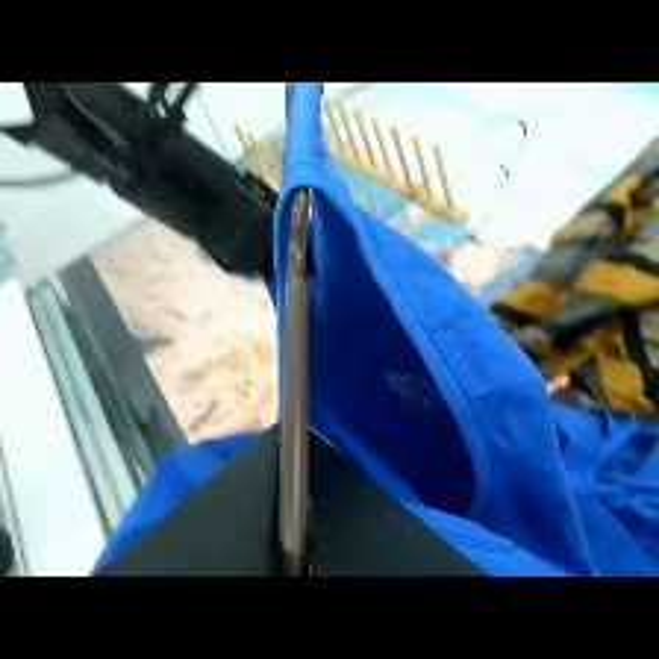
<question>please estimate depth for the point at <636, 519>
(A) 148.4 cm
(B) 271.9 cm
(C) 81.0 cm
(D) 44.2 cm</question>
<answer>(D) 44.2 cm</answer>
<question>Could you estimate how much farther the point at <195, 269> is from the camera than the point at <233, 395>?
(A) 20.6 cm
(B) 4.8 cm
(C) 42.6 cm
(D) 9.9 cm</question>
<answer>(A) 20.6 cm</answer>
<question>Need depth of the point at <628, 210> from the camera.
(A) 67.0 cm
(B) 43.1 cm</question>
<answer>(A) 67.0 cm</answer>
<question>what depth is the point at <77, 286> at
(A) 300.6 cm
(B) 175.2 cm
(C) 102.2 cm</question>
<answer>(C) 102.2 cm</answer>
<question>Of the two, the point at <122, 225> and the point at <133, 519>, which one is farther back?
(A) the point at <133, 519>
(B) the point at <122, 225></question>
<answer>(B) the point at <122, 225></answer>
